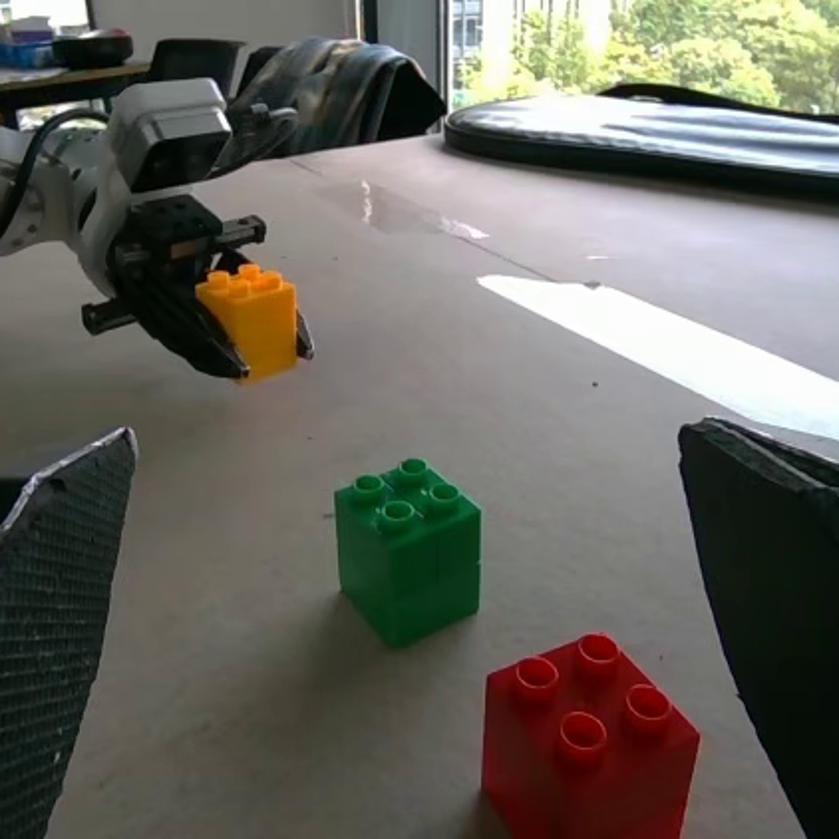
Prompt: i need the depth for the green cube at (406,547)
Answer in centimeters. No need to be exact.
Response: 21 centimeters.

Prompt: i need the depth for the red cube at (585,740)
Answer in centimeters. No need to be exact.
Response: 15 centimeters.

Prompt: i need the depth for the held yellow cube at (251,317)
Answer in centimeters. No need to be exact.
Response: 35 centimeters.

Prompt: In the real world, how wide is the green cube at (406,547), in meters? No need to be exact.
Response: 0.04 meters.

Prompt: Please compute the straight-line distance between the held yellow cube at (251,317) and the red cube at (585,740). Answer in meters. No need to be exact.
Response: 0.24 meters.

